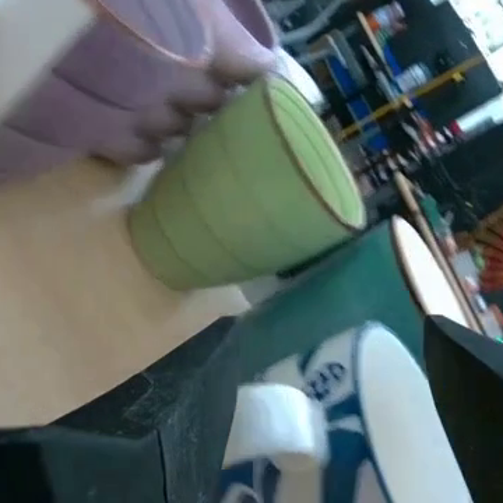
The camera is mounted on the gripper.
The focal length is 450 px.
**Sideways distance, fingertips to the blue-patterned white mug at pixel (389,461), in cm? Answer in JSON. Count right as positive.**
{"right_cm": 1.5}

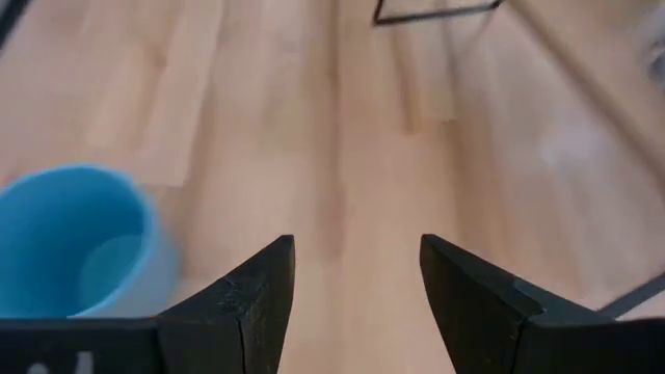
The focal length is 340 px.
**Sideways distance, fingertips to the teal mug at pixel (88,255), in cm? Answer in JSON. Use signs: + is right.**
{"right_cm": -18.9}

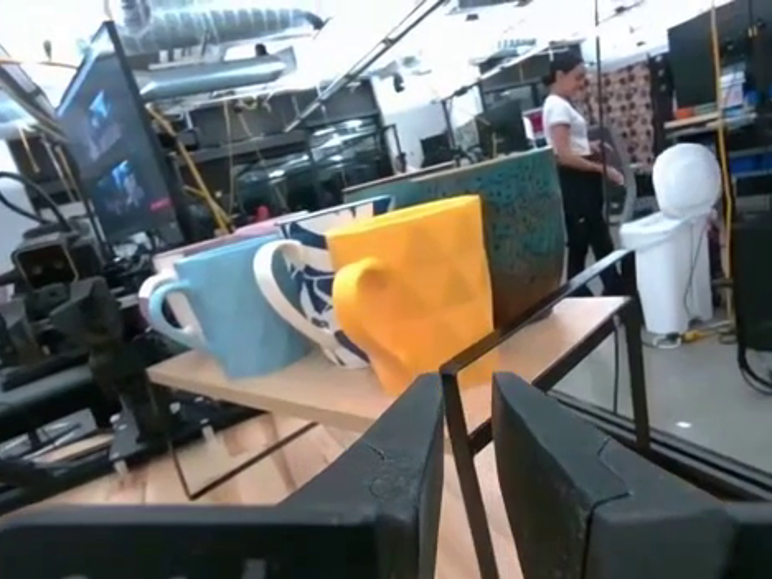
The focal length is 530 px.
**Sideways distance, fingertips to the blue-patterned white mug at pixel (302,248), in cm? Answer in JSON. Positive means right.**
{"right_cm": -8.7}

